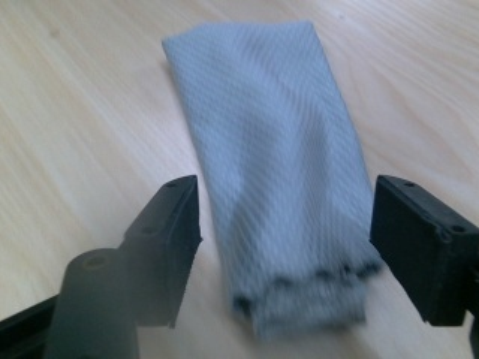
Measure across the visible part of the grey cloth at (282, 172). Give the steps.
Physical size: about 6.6 cm
Opposite edges: (208, 192), (360, 153)
Size in pixels = sqrt((360 - 208)^2 + (192 - 153)^2) = 157 px
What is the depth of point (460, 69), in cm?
16.9
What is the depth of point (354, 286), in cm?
11.0
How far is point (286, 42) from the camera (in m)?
0.156
